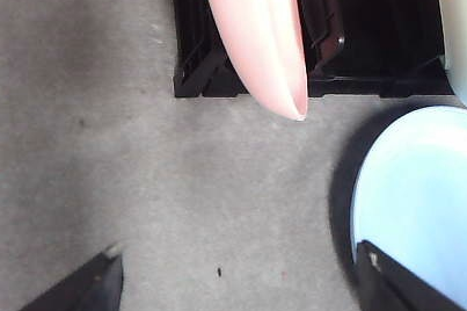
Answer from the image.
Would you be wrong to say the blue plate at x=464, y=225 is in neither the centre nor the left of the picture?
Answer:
No
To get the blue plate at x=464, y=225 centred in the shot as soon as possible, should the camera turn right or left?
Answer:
Right
